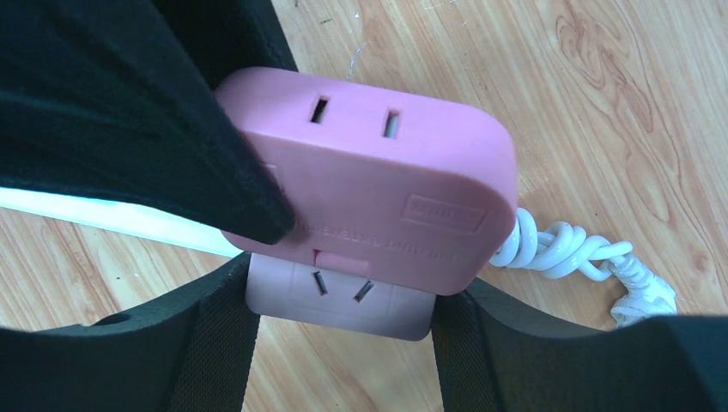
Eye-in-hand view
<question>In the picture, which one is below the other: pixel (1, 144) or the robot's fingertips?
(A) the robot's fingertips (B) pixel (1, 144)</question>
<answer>(A) the robot's fingertips</answer>
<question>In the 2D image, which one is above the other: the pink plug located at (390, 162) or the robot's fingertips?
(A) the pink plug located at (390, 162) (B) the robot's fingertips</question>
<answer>(A) the pink plug located at (390, 162)</answer>
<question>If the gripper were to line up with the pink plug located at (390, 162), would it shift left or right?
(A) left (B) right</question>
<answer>(B) right</answer>
